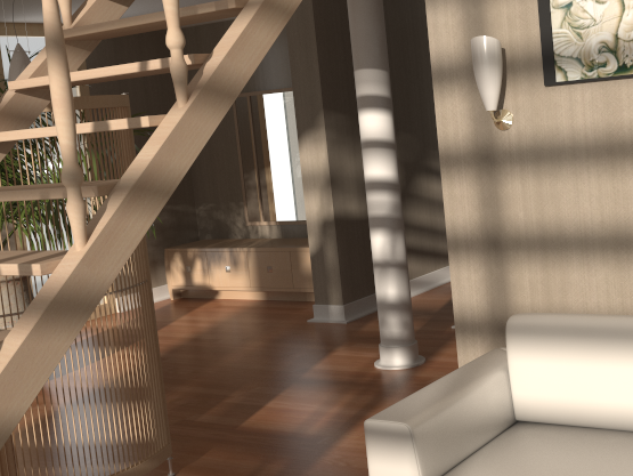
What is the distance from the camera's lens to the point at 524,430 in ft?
10.8

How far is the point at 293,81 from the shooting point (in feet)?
23.6

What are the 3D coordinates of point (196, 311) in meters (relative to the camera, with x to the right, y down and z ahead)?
(-0.97, 0.59, 8.32)

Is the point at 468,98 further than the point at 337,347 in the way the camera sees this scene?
No

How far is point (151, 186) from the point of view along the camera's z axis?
2.75m

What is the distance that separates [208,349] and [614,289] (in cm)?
372

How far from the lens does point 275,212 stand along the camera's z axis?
884 cm

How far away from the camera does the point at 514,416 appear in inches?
134

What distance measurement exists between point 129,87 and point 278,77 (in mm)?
1298

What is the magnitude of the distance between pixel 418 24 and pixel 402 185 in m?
1.34

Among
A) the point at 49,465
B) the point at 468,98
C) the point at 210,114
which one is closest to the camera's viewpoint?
the point at 210,114

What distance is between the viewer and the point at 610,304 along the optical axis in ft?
12.0

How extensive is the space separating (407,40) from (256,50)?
199 inches

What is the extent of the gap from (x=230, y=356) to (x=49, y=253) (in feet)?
12.8

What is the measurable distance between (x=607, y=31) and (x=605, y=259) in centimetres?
82

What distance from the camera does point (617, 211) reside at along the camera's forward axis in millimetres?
3580

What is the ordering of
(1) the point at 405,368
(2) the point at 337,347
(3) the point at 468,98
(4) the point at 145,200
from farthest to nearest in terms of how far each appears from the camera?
1. (2) the point at 337,347
2. (1) the point at 405,368
3. (3) the point at 468,98
4. (4) the point at 145,200

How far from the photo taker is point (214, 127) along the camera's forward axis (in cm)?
295

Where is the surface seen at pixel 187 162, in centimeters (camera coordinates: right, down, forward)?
(-36, -21, 286)

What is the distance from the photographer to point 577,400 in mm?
3245

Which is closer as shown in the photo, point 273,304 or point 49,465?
point 49,465

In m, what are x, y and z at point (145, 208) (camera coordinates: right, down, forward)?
(-0.45, -0.08, 2.73)

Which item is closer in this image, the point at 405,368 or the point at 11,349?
the point at 11,349
